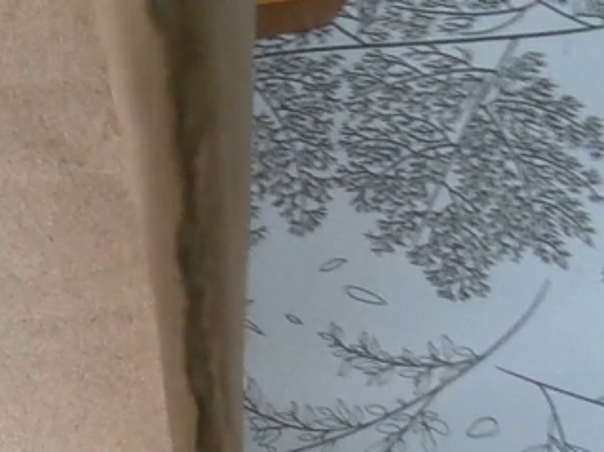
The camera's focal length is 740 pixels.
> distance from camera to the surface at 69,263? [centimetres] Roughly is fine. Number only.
14
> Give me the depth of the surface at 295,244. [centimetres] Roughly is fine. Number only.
16
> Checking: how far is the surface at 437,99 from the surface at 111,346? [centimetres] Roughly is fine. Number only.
9
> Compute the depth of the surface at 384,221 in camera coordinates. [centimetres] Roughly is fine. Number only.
17
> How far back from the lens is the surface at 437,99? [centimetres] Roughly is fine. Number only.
17
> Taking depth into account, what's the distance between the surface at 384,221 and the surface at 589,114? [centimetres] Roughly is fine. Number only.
5
